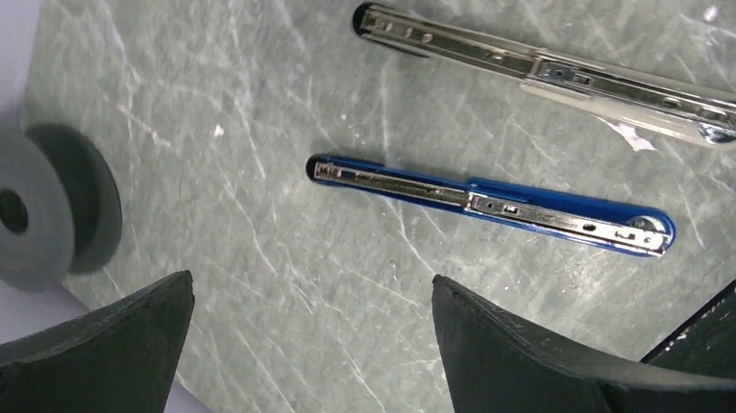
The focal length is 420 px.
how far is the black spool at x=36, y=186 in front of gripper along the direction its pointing Something like 23.8 cm.
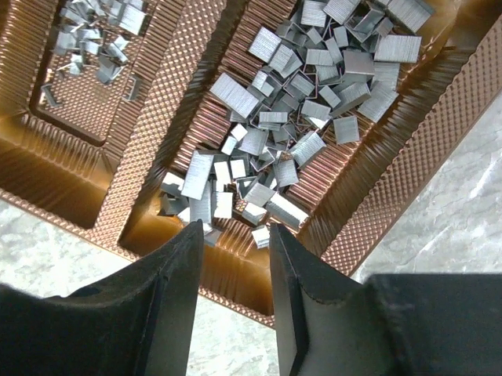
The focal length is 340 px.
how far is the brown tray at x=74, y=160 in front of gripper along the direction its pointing Something like 6.5 cm.
